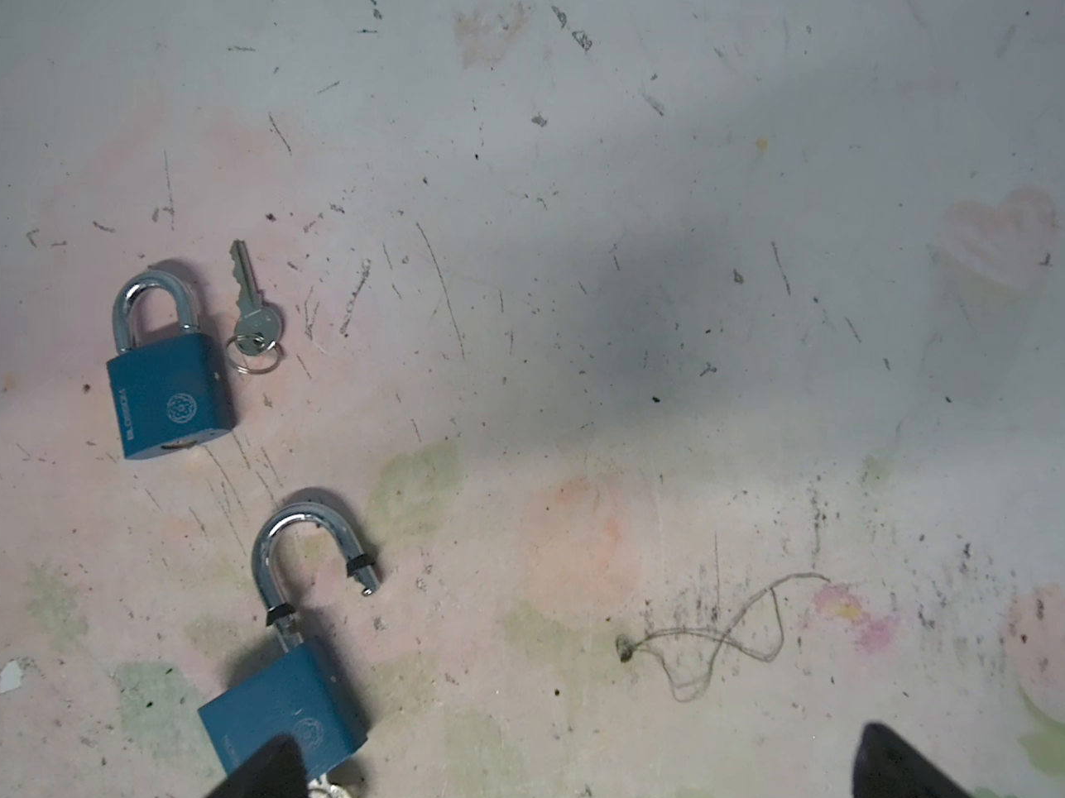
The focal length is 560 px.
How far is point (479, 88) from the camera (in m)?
0.211
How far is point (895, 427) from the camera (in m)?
0.190
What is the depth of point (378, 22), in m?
0.216
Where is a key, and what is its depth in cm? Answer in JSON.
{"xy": [256, 336], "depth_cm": 21.1}
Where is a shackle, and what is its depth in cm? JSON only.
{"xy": [156, 280], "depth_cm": 20.7}
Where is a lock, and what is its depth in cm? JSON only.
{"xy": [295, 700], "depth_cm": 18.6}
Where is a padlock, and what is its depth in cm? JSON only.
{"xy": [167, 384], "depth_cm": 20.0}
